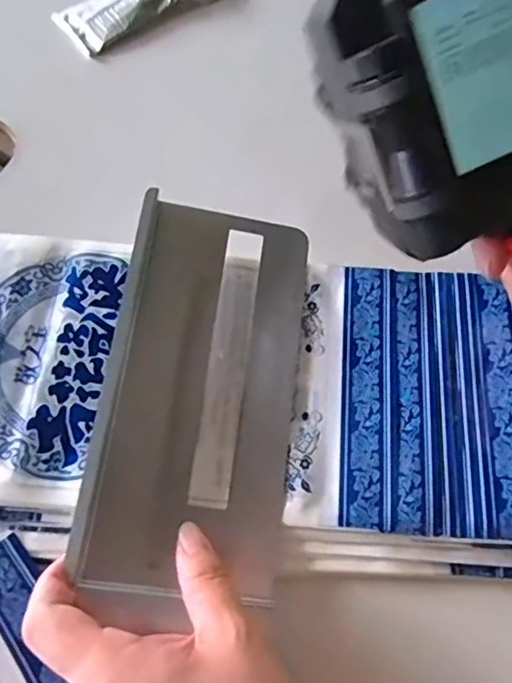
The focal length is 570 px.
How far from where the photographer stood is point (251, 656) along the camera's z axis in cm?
23.0

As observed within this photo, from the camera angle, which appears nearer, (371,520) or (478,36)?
(478,36)

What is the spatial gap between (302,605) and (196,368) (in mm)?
139

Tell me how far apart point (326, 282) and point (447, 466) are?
4.90 inches

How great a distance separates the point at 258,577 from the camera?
0.294 m

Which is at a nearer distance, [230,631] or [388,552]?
[230,631]

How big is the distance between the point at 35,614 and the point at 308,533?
132 millimetres

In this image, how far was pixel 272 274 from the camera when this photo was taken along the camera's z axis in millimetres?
340

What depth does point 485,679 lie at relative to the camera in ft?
0.938

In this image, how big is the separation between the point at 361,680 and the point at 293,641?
1.52 inches

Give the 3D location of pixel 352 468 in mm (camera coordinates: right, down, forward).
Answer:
(52, 68, 303)

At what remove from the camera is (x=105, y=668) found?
217 millimetres

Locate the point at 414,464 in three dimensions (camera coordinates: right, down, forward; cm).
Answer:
(8.4, 6.5, 30.0)

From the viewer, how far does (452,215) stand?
0.576ft

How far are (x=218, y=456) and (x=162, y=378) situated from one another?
5.8 centimetres

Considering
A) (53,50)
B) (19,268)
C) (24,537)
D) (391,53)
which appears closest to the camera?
(391,53)

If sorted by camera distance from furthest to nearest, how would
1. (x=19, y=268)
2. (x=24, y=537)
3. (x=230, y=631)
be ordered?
(x=19, y=268), (x=24, y=537), (x=230, y=631)

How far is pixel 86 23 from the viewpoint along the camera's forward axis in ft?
1.366

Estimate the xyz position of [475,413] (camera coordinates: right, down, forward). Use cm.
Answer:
(12.1, 4.0, 31.0)

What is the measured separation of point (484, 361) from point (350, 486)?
0.344 ft

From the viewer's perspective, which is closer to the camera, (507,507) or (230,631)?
(230,631)

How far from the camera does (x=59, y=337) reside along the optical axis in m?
0.314

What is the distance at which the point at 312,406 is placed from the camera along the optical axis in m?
0.317
